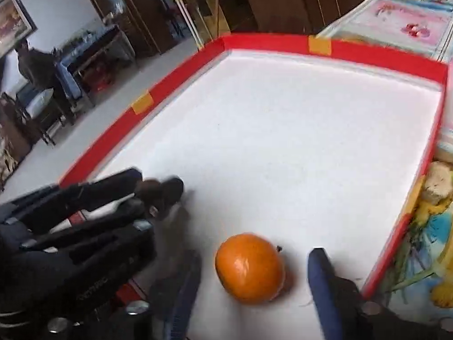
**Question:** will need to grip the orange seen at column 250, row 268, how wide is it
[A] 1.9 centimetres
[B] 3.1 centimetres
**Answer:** [B]

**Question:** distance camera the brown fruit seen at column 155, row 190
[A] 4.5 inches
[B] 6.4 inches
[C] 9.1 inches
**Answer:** [B]

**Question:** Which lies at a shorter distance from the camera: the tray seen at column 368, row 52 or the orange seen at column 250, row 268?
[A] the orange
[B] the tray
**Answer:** [A]

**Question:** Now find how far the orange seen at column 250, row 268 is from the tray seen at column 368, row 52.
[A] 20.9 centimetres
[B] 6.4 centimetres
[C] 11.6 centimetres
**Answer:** [A]

